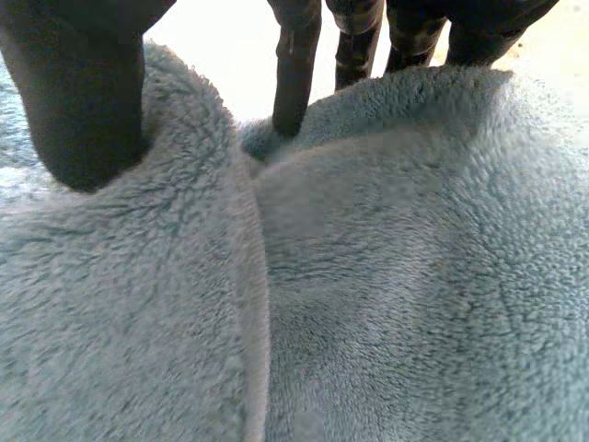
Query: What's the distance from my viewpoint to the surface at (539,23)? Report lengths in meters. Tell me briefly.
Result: The surface at (539,23) is at a depth of 0.483 meters.
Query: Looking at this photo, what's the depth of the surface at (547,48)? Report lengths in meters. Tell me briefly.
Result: The surface at (547,48) appears at a camera distance of 0.489 meters.
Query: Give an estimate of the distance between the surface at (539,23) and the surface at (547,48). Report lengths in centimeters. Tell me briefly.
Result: The distance from the surface at (539,23) to the surface at (547,48) is 3.4 centimeters.
